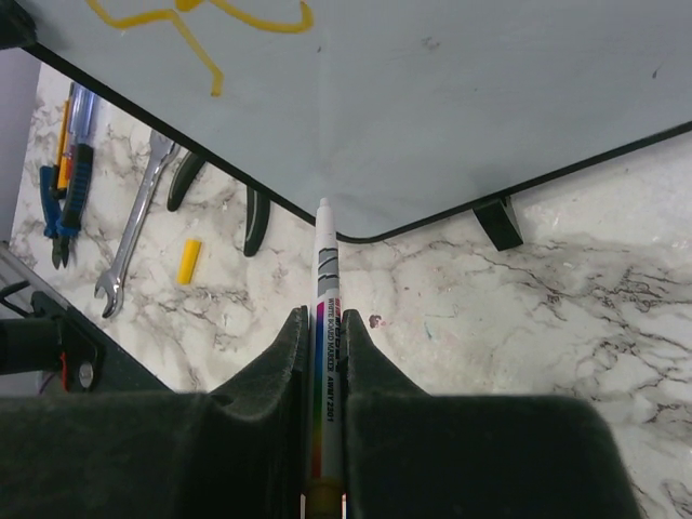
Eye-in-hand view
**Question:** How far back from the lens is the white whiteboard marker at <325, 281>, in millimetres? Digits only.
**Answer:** 148

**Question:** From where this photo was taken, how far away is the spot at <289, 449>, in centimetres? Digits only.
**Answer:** 7.8

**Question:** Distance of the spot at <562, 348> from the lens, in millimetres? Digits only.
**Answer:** 204

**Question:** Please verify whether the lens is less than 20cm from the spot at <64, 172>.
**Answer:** No

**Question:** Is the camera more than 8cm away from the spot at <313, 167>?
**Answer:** Yes

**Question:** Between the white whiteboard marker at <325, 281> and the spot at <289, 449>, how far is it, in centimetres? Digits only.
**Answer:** 7.5

